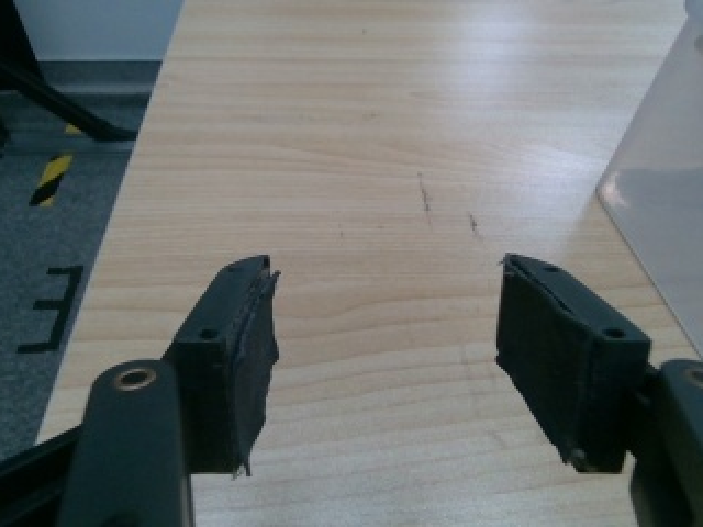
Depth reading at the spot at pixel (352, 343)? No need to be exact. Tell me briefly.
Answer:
It's 18 cm away.
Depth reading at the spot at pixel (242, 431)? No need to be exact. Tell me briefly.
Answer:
It's 8 cm away.
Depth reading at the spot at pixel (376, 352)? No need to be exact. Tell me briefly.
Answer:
It's 18 cm away.
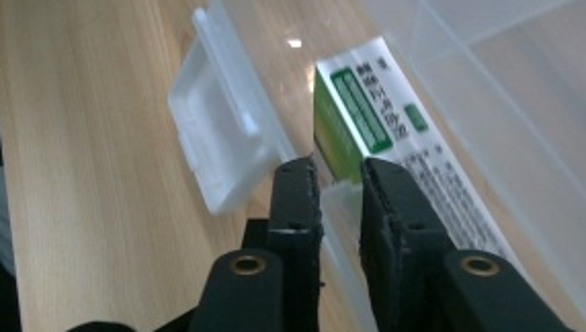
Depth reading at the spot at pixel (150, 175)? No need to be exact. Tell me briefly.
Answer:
It's 26 cm away.
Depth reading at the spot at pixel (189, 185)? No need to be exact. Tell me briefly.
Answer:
It's 26 cm away.
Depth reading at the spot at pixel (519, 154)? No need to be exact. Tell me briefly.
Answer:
It's 25 cm away.
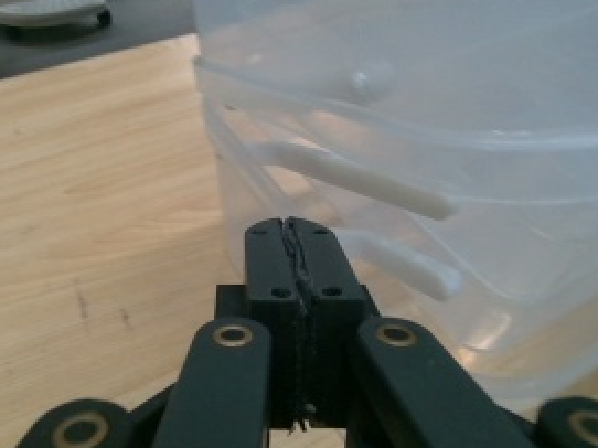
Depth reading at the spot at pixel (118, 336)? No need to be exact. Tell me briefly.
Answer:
It's 25 cm away.
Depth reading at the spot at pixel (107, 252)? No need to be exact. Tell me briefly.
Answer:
It's 28 cm away.
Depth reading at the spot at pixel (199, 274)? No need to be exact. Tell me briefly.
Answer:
It's 28 cm away.
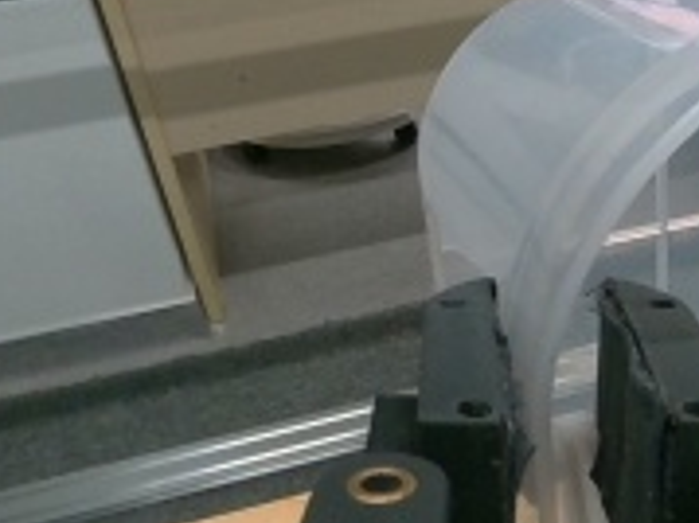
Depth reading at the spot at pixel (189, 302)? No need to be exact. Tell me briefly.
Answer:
It's 145 cm away.
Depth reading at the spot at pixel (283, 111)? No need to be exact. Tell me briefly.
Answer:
It's 132 cm away.
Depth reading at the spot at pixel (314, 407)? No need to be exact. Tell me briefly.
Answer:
It's 131 cm away.
